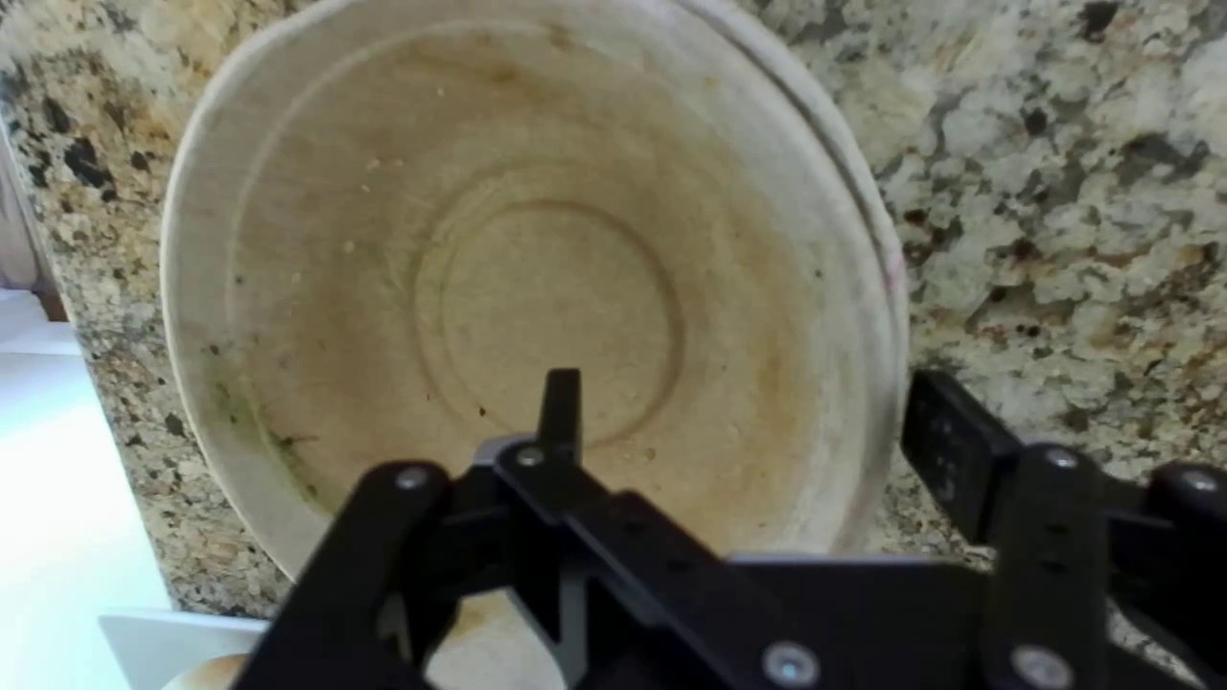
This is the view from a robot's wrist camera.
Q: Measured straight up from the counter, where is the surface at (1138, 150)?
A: 0 millimeters
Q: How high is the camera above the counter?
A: 235 millimeters
